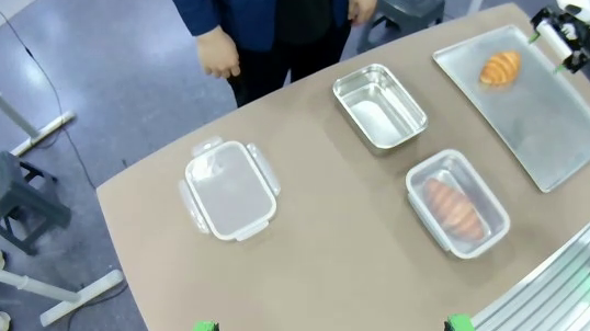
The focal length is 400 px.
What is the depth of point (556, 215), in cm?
74.6
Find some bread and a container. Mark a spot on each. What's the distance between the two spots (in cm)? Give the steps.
Bread: at (500, 70), depth: about 81.9 cm
Container: at (385, 116), depth: about 80.3 cm
Gap in the image plane: about 30.6 cm
Depth gap = 81.9 - 80.3 = 1.6 cm
Distance = sqrt(gap in the image plane^2 + depth gap^2) = sqrt(30.6^2 + 1.6^2) = 30.6 cm
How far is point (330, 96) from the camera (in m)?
0.818
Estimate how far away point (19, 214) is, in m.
1.638
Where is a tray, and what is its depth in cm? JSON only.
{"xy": [539, 114], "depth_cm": 82.8}
